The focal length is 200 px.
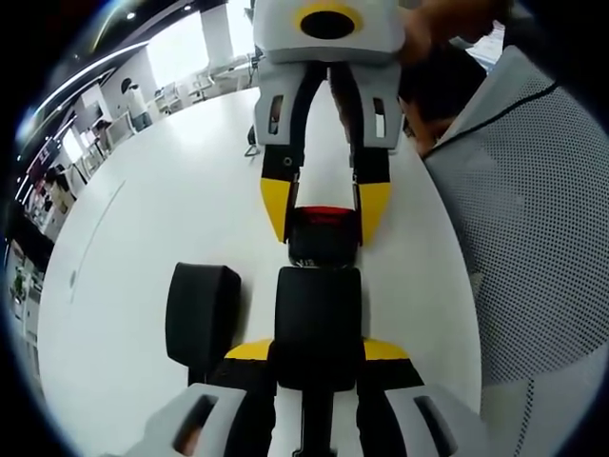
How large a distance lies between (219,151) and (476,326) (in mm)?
370

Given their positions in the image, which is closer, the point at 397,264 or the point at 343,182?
the point at 397,264

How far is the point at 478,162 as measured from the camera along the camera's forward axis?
0.479ft

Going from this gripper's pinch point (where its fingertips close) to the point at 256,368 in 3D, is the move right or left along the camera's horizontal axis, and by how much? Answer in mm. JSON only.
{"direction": "left", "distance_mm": 28}

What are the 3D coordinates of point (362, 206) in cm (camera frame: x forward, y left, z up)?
(13.0, -3.2, 2.5)

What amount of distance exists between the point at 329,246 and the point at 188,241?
13.9 cm

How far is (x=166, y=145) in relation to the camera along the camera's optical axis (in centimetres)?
31.0

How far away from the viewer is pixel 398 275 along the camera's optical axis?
145 millimetres

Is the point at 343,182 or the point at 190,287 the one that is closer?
the point at 190,287

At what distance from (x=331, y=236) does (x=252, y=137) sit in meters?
0.197

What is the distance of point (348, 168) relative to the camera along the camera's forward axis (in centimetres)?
21.2

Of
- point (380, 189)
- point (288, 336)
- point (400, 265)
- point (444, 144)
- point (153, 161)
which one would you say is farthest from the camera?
point (153, 161)

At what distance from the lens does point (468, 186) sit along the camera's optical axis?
0.161 metres

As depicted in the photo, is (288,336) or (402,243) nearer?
(288,336)

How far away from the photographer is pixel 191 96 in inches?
98.28

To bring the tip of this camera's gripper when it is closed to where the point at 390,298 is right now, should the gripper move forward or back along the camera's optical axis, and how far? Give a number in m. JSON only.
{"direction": "forward", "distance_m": 0.021}

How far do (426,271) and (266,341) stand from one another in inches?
5.11

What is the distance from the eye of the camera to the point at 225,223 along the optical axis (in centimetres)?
18.0

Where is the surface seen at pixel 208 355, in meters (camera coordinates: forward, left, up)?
(0.100, 0.066, -0.071)

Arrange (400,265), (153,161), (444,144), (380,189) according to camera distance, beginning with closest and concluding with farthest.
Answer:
(380,189) → (400,265) → (444,144) → (153,161)

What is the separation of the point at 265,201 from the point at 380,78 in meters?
0.116

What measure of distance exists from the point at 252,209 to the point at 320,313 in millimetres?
127

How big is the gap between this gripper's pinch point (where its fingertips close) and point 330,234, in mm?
70

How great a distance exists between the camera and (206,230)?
17.7cm

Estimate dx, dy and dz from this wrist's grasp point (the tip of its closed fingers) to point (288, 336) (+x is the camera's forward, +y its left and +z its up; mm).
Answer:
(-19, 17, 9)

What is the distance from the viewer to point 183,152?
0.896ft

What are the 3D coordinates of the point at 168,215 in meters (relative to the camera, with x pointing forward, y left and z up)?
(0.194, 0.173, 0.033)
